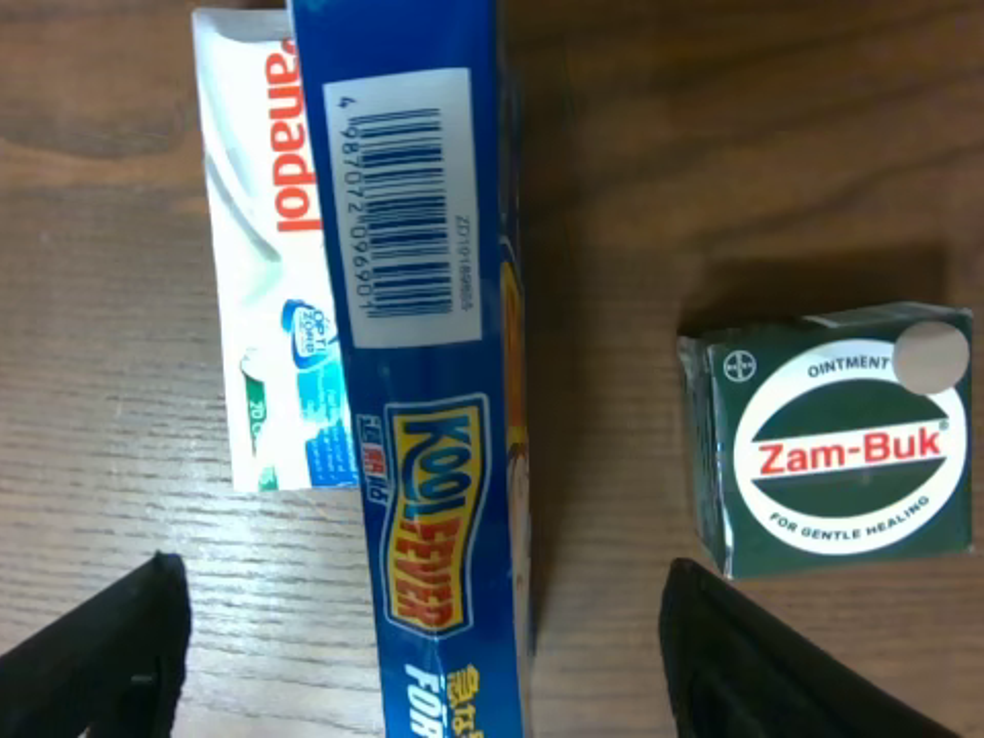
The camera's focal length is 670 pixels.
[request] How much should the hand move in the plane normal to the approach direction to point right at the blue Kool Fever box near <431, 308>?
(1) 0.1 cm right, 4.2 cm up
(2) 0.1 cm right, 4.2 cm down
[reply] 1
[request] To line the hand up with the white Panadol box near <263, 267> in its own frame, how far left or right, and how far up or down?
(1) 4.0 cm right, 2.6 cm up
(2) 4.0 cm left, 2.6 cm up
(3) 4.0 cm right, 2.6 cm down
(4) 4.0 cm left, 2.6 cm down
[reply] 2
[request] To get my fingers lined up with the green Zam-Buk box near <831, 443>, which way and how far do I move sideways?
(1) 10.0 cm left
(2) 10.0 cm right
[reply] 2
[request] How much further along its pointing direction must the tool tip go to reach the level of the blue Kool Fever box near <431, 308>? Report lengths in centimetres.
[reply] 1.0 cm.
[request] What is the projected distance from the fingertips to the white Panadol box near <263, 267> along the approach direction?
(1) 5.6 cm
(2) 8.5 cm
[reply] 2
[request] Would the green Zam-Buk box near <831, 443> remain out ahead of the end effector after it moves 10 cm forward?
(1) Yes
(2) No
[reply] 2
